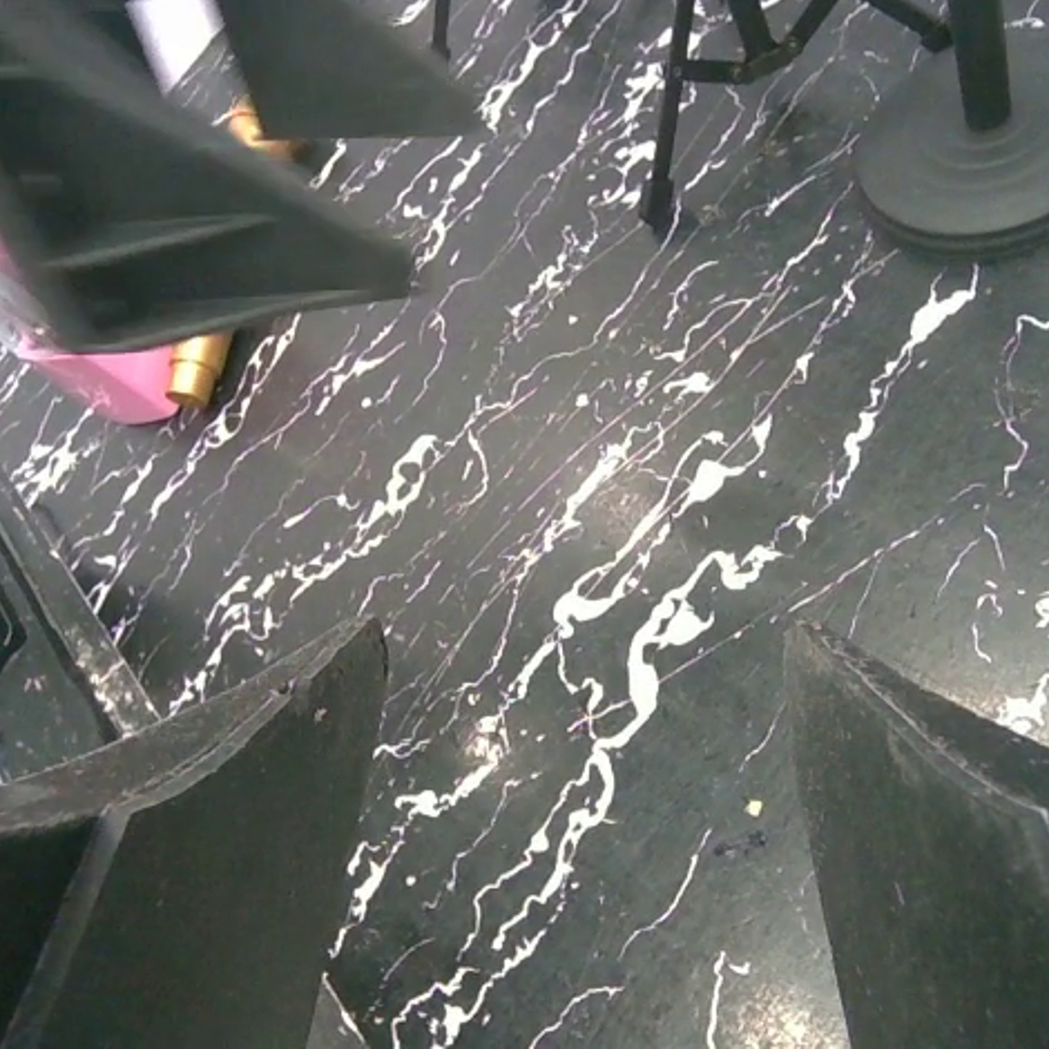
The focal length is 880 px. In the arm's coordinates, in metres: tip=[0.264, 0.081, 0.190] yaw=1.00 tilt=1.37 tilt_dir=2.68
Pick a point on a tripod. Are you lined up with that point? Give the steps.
Tripod: pixel (764, 54)
Spot straight below the gripper: (818, 803)
Error right in the image: about 0.021 m (measured in the arm's xy plane; from this camera angle, the point appears left of the landing spot)
Error up in the image: about 0.330 m
Image right, in the arm's axes = (cos(yaw), sin(yaw)) = (cos(1.00), sin(1.00)) = (0.540, 0.841)
Image up, in the arm's axes = (-sin(yaw), cos(yaw)) = (-0.841, 0.540)
Move = error right * image right + error up * image up = 0.021 * (0.540, 0.841) + 0.330 * (-0.841, 0.540) = (-0.266, 0.196) m
New position = tip + move = (0.264, 0.081) + (-0.266, 0.196) = (-0.002, 0.277) m
Distance to move = sqrt((-0.266)^2 + 0.196^2) = 0.330 m
Lined up (within 0.02 m)? 0.330 >= 0.02, so no
